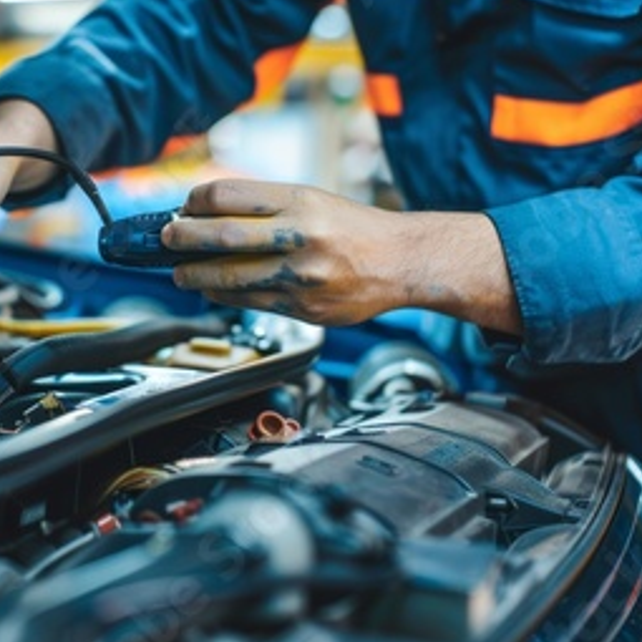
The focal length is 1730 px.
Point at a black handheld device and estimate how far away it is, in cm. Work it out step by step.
Location: (142, 242)
Edge pixels: (96, 237), (217, 255)
Span in pixels = sqrt((217 - 96)^2 + (255 - 237)^2) = 122 px
True span: about 7.3 cm
Distance = focal length * true span / span in pixels = 1730 * 7.3 / 122 = 103.5 cm
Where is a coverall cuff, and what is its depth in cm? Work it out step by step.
Location: (580, 278)
Edge pixels: (537, 200), (620, 358)
Span in pixels = sqrt((620 - 537)^2 + (358 - 200)^2) = 178 px
True span: about 10.7 cm
Distance = focal length * true span / span in pixels = 1730 * 10.7 / 178 = 104.0 cm
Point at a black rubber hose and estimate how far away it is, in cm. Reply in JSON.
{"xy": [66, 361], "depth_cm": 108.1}
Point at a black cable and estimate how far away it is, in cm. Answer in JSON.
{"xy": [23, 154], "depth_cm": 105.0}
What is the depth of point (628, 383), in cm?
120.4
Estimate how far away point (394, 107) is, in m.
1.310
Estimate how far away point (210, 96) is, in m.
1.412
